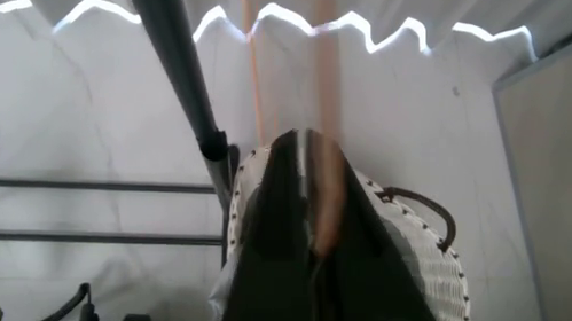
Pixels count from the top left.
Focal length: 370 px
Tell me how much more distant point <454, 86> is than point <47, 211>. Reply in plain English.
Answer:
Approximately 0.240 meters.
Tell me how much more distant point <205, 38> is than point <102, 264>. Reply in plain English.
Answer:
Approximately 0.176 meters.
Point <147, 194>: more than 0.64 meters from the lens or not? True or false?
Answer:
True
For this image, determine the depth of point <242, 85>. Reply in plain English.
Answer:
It's 1.149 meters away.
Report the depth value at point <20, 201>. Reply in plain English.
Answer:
It's 0.998 meters away.
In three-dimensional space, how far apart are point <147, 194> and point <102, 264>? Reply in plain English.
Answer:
Approximately 0.220 meters.
